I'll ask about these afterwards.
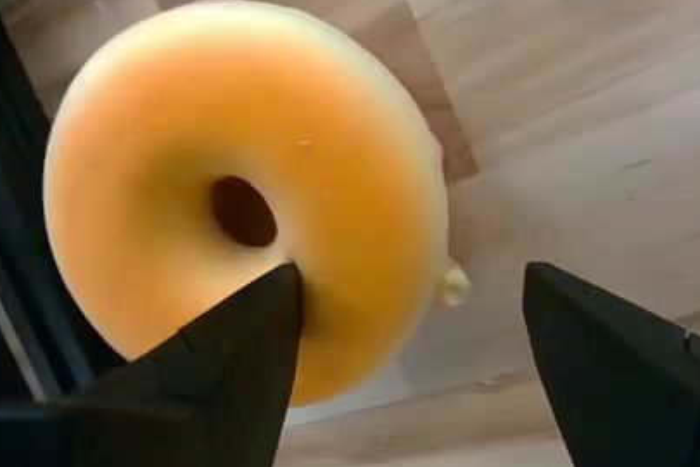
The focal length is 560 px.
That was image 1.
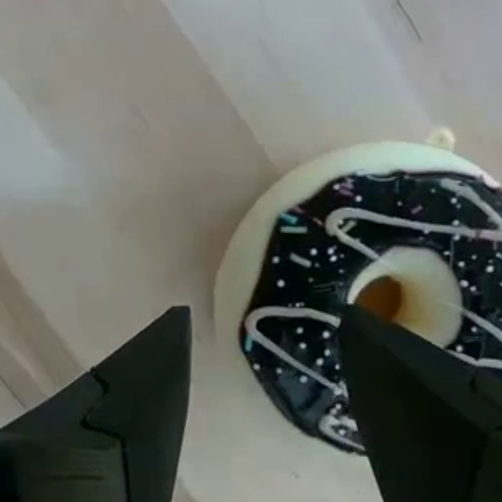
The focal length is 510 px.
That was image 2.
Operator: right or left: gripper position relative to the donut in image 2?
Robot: left
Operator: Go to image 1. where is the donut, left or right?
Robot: left
